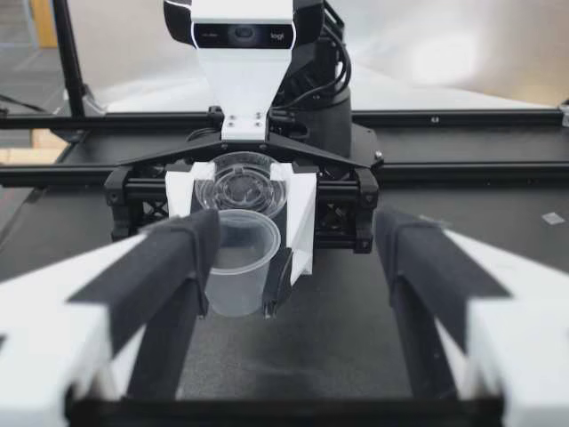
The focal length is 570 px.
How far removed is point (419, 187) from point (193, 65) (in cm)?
42.3

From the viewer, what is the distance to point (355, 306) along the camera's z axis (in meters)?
0.502

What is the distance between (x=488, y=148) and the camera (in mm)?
796

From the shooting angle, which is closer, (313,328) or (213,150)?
(213,150)

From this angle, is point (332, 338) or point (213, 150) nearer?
point (213, 150)

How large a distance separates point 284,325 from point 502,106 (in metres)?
0.615

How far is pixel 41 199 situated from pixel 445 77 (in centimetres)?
65.2

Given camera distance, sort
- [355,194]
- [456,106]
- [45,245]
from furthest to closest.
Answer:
[456,106] > [45,245] > [355,194]

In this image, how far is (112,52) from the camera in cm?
87.5

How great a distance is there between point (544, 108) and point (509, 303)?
0.928 meters

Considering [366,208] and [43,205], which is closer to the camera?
[366,208]

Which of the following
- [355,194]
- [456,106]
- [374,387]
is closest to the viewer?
[355,194]

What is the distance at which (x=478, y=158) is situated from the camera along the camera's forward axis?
767 millimetres

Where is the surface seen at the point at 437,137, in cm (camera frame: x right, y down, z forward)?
(22.9, -12.4, 83.2)

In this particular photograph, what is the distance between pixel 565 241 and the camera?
0.593 metres

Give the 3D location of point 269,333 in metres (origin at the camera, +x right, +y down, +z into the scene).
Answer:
(-0.010, 0.093, 0.473)

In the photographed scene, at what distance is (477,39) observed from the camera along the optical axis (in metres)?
0.902

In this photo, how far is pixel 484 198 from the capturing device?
67.6 centimetres

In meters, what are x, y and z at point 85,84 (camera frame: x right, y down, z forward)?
(-0.304, -0.214, 0.878)

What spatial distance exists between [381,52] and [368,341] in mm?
603

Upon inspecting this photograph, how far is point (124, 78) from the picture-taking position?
0.900m

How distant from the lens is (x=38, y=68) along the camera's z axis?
3421 millimetres

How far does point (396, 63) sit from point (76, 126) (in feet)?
1.702
